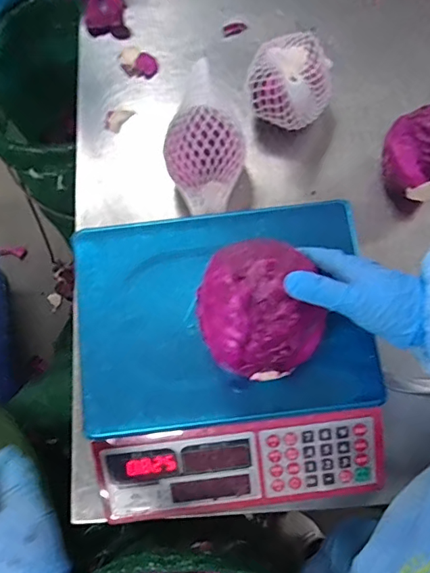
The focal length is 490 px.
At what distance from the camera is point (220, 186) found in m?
0.616

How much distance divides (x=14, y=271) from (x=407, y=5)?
1.182m

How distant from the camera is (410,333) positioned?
388mm

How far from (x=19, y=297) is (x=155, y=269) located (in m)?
1.102

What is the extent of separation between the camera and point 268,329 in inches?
15.28

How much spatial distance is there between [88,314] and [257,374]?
18.8 cm

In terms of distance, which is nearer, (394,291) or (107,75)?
(394,291)

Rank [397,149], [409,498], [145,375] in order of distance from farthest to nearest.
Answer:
[397,149] > [145,375] > [409,498]

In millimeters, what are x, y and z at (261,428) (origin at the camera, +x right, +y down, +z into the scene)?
(49, 148, 488)

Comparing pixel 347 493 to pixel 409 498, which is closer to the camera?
pixel 409 498

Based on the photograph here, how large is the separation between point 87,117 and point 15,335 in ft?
2.714

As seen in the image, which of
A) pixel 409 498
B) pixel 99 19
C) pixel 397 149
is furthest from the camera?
pixel 99 19

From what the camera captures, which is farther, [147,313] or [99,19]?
[99,19]

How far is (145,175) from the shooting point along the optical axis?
686mm

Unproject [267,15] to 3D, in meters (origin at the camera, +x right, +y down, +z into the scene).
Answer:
(0.080, -0.389, 0.778)

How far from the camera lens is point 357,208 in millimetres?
655

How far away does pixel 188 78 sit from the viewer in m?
0.739

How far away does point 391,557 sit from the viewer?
0.282 meters

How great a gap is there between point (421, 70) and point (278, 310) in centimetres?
53.0

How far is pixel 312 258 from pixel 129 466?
0.279 metres

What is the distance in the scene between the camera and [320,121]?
704 mm

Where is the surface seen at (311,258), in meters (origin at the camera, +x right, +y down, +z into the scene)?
(0.088, -0.022, 0.448)

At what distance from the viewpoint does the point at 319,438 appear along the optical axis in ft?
1.609
